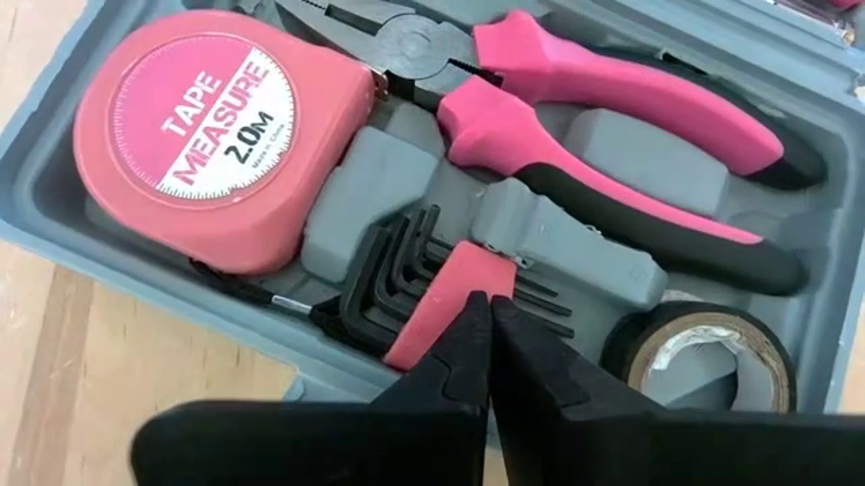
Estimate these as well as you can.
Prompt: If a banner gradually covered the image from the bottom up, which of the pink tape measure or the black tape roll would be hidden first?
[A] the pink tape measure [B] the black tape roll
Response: [B]

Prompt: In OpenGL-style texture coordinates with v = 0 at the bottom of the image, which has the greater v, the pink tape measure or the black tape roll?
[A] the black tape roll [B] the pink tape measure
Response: [B]

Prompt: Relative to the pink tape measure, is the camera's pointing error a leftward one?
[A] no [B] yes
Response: [A]

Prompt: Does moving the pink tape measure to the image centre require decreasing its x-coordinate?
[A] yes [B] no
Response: [B]

